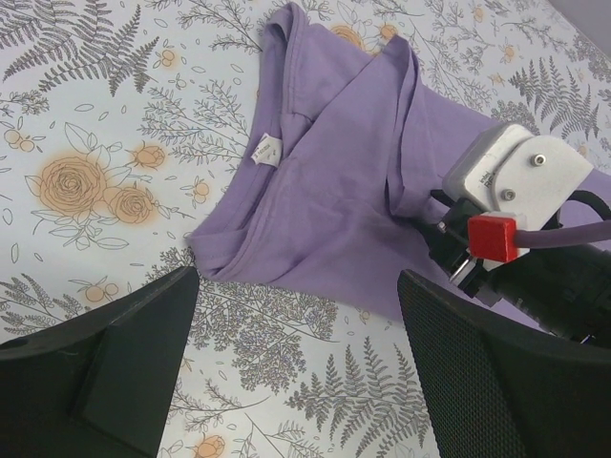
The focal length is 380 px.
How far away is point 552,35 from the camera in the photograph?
0.463 m

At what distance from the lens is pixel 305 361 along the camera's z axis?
305 millimetres

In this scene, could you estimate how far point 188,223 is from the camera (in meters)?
0.285

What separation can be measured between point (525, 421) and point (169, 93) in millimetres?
301

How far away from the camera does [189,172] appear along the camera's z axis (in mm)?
289

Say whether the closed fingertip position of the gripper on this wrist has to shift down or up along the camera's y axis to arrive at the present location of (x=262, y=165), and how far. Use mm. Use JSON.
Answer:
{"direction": "up", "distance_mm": 73}

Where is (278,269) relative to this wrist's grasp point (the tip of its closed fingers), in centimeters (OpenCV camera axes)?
(-1.4, 1.0, 13.9)

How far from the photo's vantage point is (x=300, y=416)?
11.74 inches

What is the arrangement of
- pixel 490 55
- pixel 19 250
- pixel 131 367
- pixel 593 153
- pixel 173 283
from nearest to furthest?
pixel 131 367 → pixel 173 283 → pixel 19 250 → pixel 490 55 → pixel 593 153

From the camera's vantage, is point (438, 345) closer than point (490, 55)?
Yes

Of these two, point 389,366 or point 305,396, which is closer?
point 305,396

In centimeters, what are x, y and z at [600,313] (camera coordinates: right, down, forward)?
(15.9, 4.3, 19.5)

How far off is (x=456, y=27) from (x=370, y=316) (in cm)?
32.8

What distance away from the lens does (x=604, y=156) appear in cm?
47.4

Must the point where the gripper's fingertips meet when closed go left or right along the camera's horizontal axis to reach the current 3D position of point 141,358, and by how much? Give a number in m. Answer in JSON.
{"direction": "left", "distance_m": 0.041}

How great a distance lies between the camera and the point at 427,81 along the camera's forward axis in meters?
0.384

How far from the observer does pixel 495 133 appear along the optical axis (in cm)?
17.3

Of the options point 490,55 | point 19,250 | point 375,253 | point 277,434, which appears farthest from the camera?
point 490,55

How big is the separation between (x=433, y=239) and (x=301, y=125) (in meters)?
0.141

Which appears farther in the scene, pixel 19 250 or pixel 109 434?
pixel 19 250

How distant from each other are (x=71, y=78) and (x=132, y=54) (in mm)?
47

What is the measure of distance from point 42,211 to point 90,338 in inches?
8.63

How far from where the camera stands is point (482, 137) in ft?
0.604

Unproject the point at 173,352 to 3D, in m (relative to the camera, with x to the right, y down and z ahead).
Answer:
(-0.042, 0.040, 0.125)

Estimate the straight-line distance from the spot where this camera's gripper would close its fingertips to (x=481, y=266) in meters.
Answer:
0.129

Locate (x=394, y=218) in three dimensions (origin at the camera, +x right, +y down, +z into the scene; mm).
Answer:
(87, -13, 337)

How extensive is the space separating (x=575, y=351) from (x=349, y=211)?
0.838 ft
